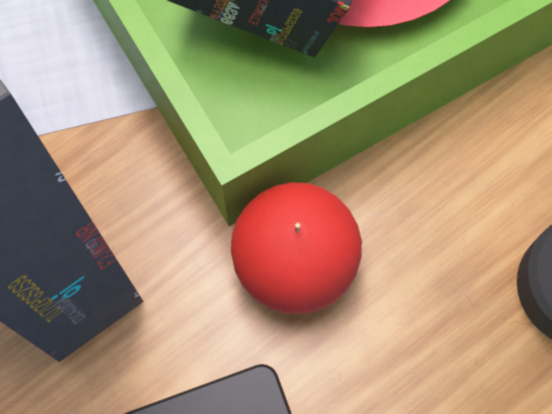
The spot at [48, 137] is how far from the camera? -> 0.586 meters.
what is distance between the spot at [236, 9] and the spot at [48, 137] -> 0.144 meters.
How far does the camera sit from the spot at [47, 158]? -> 0.327 meters.
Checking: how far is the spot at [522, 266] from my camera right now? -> 0.544 meters.
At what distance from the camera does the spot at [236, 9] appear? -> 0.543 meters.
